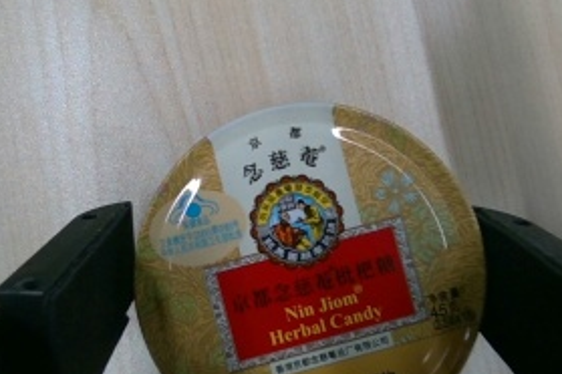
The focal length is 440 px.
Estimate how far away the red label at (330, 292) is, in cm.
8.8
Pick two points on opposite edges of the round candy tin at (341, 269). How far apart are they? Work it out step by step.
Physical span ≈ 6.0 cm
Endpoints: (137, 269), (482, 269)
Span in the image = 482 − 137 = 345 px
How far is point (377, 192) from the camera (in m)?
0.09
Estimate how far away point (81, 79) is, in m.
0.11
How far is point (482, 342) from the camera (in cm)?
10.9
